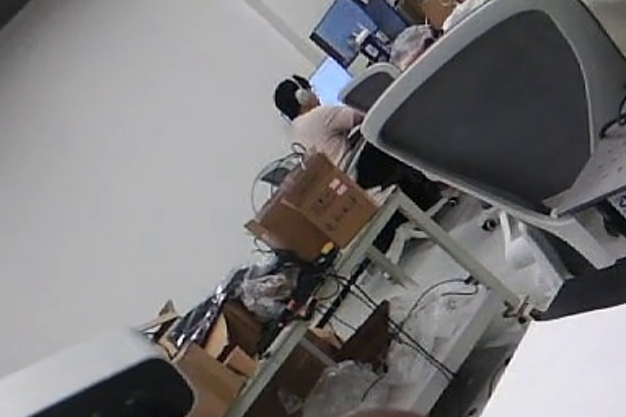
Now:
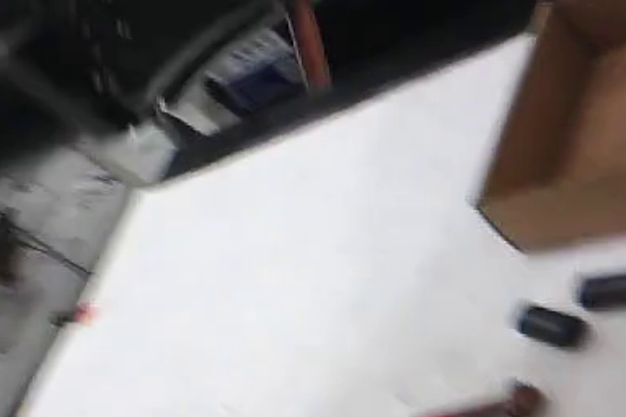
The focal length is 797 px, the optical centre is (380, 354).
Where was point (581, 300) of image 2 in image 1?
out of view
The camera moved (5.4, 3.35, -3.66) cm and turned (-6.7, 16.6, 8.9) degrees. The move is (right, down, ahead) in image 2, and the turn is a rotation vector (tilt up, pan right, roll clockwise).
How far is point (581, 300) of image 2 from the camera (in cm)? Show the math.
Same point in image 1: out of view, so can't triangulate
Depth by eye ≈ 44.6 cm
